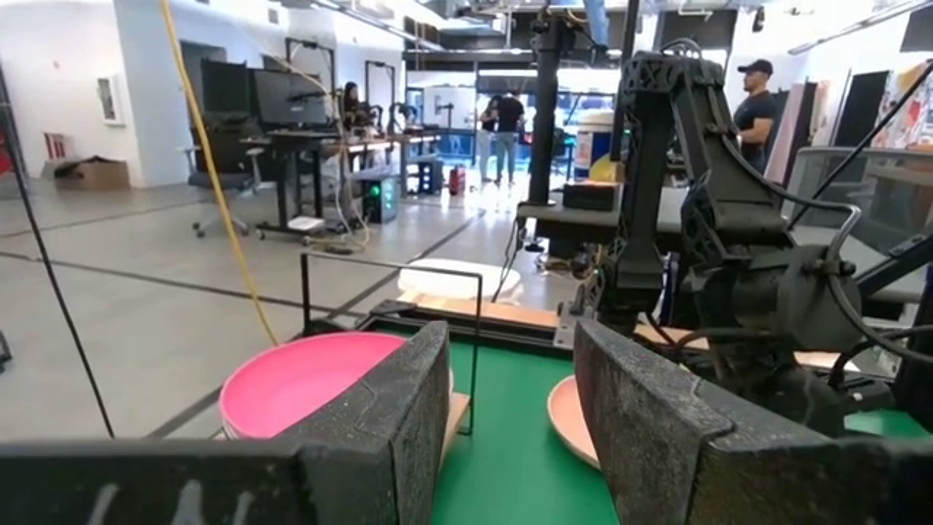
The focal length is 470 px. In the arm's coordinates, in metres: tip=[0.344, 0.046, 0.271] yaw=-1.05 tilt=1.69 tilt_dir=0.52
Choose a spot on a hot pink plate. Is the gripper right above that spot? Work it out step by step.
Hot pink plate: pixel (299, 385)
Spot straight below the gripper: below the picture
Offset right in the picture ≈ -0.168 m
Offset up in the picture ≈ 0.310 m
Picture right, in the arm's axes = (cos(yaw), sin(yaw)) = (cos(-1.05), sin(-1.05)) = (0.498, -0.867)
Picture up, in the arm's axes = (-sin(yaw), cos(yaw)) = (0.867, 0.498)
Move = offset right * picture right + offset up * picture up = -0.168 * (0.498, -0.867) + 0.310 * (0.867, 0.498) = (0.185, 0.300) m
Target = tip + move = (0.344, 0.046) + (0.185, 0.300) = (0.529, 0.346) m
Length of the move = sqrt(0.185^2 + 0.300^2) = 0.352 m
Lined up (within 0.02 m)? 0.352 >= 0.02, so no
